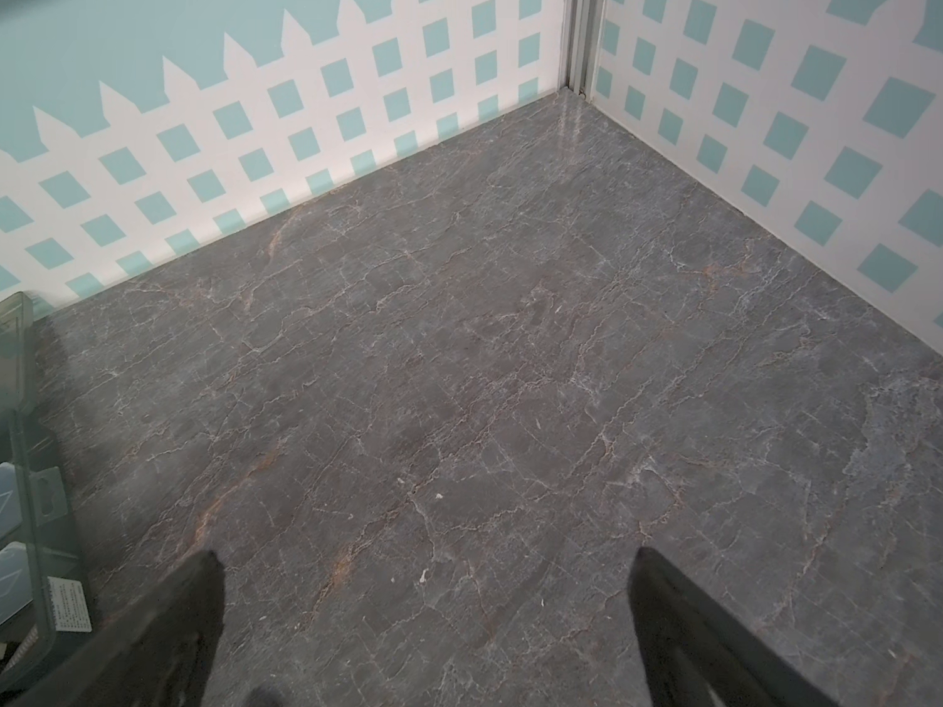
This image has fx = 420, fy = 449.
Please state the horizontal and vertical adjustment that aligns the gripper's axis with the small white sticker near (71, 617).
Left by 217 millimetres, then down by 174 millimetres
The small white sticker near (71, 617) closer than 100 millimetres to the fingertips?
No
